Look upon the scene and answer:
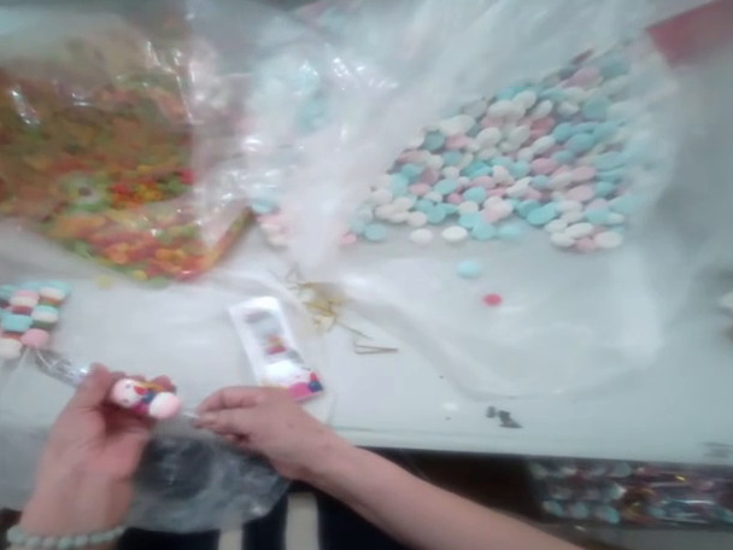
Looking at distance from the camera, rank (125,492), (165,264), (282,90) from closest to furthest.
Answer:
(125,492) < (165,264) < (282,90)

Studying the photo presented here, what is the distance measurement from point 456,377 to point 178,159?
512 mm

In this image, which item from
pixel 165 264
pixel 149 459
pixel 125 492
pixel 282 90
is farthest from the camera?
pixel 282 90

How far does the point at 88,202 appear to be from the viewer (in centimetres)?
47.3

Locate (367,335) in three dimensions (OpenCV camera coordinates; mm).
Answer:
(1, 89, 435)

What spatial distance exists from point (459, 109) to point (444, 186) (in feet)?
0.38

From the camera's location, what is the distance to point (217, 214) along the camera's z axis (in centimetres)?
43.4

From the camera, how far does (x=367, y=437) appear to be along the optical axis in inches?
14.56

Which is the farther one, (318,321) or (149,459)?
(318,321)

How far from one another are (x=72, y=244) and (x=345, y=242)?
13.41 inches

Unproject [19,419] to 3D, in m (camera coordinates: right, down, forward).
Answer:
(-0.337, 0.187, 0.285)

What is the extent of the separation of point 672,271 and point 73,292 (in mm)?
686

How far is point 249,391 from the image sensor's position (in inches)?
11.42

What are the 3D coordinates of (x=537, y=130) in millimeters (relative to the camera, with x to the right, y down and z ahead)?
(201, -234, 596)

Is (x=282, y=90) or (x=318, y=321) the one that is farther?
(x=282, y=90)

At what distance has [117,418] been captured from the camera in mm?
264

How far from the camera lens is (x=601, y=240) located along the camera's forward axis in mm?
567

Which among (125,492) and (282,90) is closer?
(125,492)

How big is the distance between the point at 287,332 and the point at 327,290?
0.09m

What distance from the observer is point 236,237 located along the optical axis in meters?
0.48

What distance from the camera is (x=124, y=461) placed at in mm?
226

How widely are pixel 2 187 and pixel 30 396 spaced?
383mm

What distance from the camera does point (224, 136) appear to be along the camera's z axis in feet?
1.62
